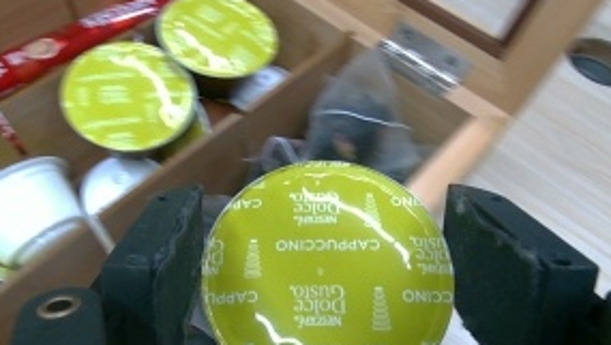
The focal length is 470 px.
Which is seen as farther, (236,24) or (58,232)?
(236,24)

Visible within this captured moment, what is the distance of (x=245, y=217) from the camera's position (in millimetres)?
85

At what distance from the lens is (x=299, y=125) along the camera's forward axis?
0.23 metres

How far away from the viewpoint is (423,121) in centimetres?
21.5

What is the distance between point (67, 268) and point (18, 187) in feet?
0.17

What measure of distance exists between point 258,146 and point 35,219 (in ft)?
0.32

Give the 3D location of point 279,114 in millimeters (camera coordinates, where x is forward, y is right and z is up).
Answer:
(206, -12, 25)

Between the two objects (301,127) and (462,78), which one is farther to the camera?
(301,127)

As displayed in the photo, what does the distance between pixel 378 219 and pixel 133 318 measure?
0.04 metres

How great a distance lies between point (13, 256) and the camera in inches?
7.01

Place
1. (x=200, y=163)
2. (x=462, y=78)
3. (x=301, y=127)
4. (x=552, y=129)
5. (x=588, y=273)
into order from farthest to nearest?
(x=552, y=129) → (x=301, y=127) → (x=462, y=78) → (x=200, y=163) → (x=588, y=273)

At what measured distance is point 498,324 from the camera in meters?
0.08

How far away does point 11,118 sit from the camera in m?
0.18

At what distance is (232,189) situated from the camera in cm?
21.5

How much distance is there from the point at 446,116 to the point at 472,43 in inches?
1.25

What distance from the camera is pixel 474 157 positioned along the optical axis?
0.18m

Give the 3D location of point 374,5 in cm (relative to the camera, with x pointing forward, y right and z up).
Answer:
(21.9, 3.1, 7.7)

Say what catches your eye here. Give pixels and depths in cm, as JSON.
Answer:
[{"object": "capsule", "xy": [329, 281], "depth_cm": 7.9}]
